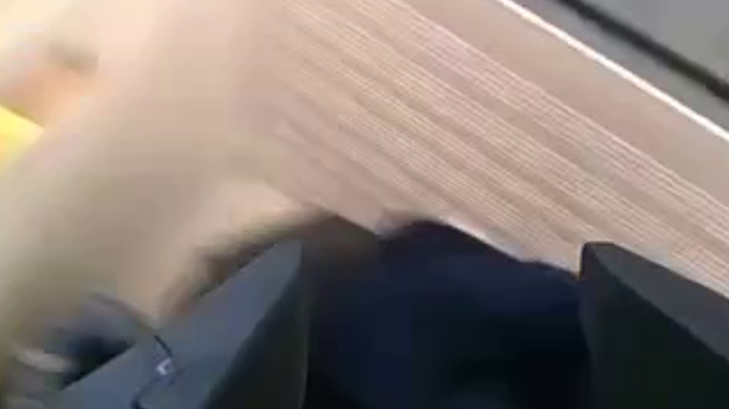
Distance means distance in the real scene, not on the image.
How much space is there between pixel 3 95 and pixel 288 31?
0.14m

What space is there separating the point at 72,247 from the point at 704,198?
0.888ft

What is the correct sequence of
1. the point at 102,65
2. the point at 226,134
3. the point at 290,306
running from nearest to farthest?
1. the point at 290,306
2. the point at 102,65
3. the point at 226,134

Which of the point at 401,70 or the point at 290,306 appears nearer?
the point at 290,306

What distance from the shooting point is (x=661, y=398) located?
83 mm

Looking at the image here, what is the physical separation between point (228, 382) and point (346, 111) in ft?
0.98

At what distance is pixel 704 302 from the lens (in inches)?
3.29

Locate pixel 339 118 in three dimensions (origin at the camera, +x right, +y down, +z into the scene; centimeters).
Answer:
(-1.2, -4.3, 36.7)

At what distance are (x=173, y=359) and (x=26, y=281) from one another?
28.4 cm

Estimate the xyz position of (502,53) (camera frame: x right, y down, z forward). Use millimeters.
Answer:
(56, -61, 298)

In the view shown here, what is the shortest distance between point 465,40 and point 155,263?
213mm

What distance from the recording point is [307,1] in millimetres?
329

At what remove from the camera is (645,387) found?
86mm

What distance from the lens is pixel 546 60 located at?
0.29 metres

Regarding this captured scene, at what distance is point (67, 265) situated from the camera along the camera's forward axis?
0.34 metres

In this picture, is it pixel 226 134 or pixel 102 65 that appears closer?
pixel 102 65

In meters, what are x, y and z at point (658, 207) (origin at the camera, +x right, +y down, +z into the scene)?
(0.122, 0.001, 0.304)

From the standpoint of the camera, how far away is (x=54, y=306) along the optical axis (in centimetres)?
35.6

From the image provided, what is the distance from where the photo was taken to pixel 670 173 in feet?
0.96

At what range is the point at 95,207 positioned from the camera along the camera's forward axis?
0.34 m

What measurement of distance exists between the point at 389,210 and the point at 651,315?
309 mm

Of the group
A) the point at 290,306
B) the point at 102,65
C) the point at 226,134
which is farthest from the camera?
the point at 226,134
